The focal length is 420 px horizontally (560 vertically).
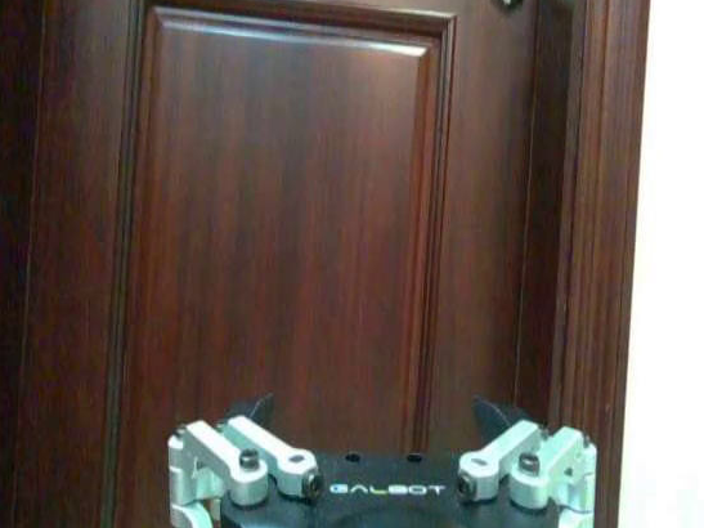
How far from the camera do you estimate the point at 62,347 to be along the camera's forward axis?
21.91 inches

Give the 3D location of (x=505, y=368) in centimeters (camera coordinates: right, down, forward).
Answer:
(20.9, 10.7, 56.6)

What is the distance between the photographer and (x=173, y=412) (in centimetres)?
56.7

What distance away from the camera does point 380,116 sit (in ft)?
1.877

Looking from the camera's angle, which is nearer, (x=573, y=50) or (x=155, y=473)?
(x=573, y=50)

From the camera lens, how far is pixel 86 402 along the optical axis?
0.558m

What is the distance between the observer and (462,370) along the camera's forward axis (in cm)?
56.9

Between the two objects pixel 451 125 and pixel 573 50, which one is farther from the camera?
pixel 451 125

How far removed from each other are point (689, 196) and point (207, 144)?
0.590m

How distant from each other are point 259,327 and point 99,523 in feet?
0.959

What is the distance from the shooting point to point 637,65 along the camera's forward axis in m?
0.450

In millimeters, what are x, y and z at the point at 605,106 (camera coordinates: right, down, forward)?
(277, -129, 453)

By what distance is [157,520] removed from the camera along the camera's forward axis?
564 millimetres

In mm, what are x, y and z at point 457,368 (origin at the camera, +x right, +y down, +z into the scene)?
(144, 108, 569)

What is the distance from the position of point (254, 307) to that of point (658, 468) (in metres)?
0.502

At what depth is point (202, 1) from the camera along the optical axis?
0.566 meters

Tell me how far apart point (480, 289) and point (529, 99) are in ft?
0.671

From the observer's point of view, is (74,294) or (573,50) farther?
(74,294)

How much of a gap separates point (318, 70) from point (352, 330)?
0.270 metres

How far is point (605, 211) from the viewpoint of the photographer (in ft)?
1.473

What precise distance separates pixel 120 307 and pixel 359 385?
0.334 meters
